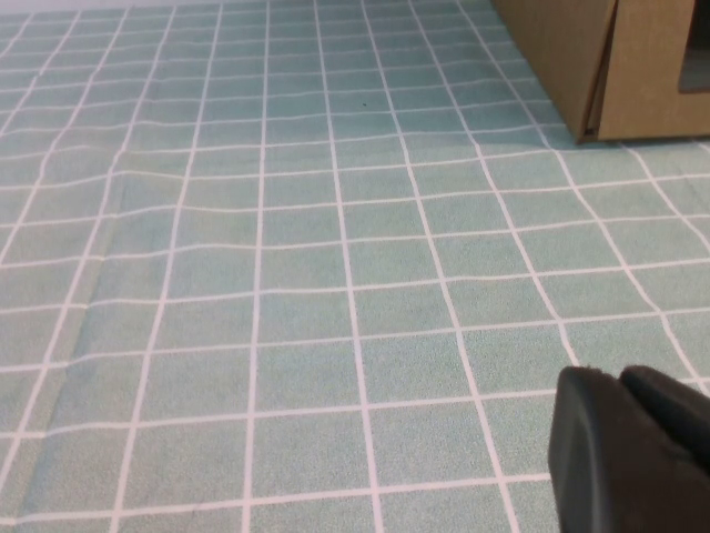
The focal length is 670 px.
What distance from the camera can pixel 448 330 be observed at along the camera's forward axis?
0.323 m

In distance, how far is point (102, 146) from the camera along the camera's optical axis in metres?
0.472

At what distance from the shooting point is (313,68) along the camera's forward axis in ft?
1.869

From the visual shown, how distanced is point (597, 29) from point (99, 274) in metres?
0.329

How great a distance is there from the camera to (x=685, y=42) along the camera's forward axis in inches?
16.08

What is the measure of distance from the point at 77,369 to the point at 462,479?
0.179 metres

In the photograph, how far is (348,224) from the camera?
15.44 inches

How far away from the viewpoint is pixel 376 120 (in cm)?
49.4

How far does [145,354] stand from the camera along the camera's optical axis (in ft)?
1.035

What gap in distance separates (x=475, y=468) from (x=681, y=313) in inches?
5.55

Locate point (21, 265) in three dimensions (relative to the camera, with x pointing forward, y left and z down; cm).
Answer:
(37.0, 17.8, -0.5)

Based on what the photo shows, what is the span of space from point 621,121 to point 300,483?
320 millimetres

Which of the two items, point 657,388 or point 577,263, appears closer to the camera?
point 657,388

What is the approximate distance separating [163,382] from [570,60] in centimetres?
34.6

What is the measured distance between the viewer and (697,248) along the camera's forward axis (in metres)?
0.367

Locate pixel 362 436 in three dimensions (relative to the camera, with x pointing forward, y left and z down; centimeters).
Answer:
(27.6, -0.6, 6.6)

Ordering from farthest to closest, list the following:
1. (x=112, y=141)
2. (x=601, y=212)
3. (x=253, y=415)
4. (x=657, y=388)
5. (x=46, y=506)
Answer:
1. (x=112, y=141)
2. (x=601, y=212)
3. (x=253, y=415)
4. (x=46, y=506)
5. (x=657, y=388)

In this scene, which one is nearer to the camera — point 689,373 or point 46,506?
point 46,506

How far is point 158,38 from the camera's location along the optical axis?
0.632 metres

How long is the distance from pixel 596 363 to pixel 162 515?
0.639 ft

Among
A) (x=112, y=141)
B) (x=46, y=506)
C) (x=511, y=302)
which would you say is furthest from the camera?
(x=112, y=141)

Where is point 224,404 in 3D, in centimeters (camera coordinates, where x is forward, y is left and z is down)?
(29.1, 5.3, 5.6)

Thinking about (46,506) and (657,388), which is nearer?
(657,388)
